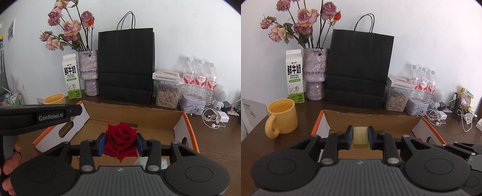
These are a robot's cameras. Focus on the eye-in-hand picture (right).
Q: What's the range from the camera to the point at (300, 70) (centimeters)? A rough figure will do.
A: 41 cm
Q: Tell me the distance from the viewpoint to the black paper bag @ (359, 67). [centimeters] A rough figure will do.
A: 44 cm
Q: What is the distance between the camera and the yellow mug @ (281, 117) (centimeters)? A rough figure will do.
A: 25 cm
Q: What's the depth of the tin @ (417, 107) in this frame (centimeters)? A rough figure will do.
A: 48 cm
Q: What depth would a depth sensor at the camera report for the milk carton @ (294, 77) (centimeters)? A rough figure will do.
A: 40 cm
